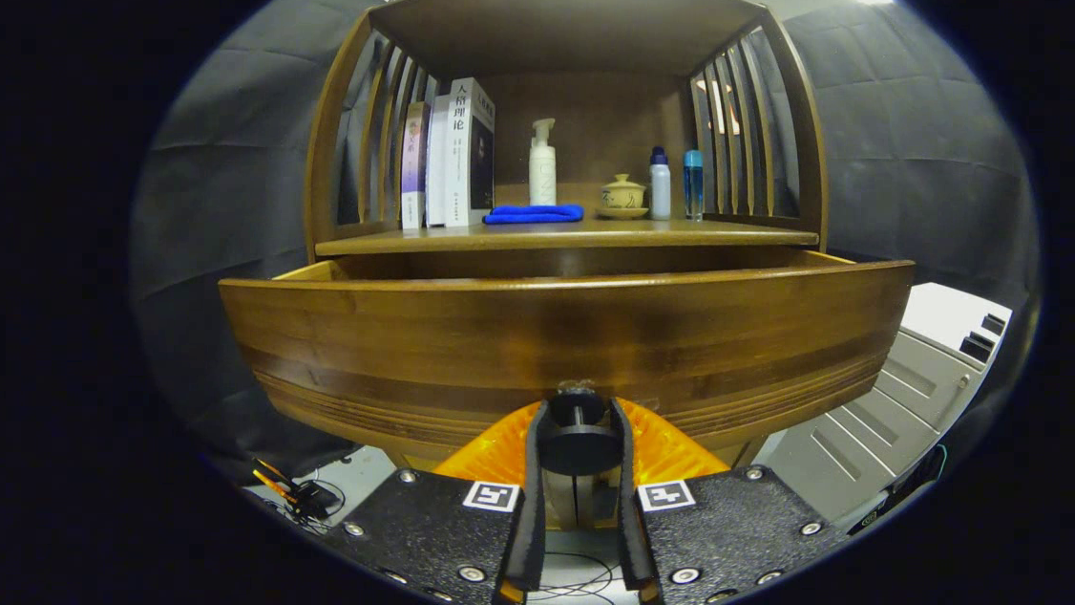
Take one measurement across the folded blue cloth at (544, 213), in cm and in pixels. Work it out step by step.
Actual span ~ 14.3 cm
Edge pixels: (487, 215), (583, 212)
Span in pixels = sqrt((583 - 487)**2 + (215 - 212)**2) = 96 px
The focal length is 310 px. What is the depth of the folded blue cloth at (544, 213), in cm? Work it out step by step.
Distance from the camera = focal length * actual span / span in pixels = 310 * 14.3 / 96 = 46.2 cm
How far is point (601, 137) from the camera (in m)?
0.560
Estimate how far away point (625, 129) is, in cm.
55.8
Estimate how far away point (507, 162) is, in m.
0.564
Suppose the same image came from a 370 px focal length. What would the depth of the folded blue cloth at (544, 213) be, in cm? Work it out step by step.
Distance from the camera = focal length * actual span / span in pixels = 370 * 14.3 / 96 = 55.1 cm
